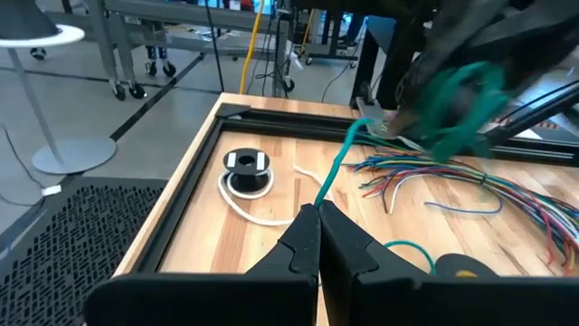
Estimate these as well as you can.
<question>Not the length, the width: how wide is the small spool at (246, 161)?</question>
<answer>5 centimeters</answer>
